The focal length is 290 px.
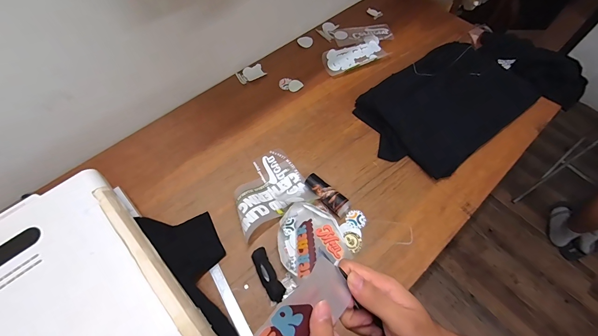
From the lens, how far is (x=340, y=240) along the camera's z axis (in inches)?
29.20

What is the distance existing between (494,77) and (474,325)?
44.63 inches

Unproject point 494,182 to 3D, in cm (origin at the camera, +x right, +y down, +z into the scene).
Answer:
(59.4, 4.4, 88.6)

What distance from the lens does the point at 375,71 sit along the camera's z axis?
1091mm

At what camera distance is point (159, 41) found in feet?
2.938

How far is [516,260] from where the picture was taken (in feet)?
5.113

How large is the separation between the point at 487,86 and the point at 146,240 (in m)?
1.164

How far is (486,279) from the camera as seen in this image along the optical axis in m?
1.504

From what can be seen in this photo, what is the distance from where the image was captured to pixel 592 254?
159.2 centimetres

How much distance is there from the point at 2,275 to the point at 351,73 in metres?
1.089

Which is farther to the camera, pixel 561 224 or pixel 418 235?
pixel 561 224

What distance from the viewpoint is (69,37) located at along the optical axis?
0.752 metres

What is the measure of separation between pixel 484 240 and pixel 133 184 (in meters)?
1.712

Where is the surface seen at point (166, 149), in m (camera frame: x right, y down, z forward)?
(-0.419, -0.059, 0.926)

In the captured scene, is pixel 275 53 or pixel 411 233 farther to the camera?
pixel 275 53

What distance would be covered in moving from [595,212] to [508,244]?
15.90 inches

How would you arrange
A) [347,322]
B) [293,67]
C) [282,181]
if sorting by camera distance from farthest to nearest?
[293,67] > [282,181] > [347,322]

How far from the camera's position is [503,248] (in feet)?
5.224

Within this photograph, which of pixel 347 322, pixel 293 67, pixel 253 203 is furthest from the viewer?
pixel 293 67

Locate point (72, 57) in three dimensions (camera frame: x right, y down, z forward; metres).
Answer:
(-0.599, -0.293, 0.771)

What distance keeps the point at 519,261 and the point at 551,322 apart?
0.958ft

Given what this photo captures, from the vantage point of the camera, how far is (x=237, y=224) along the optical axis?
31.81 inches

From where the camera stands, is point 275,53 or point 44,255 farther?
point 275,53
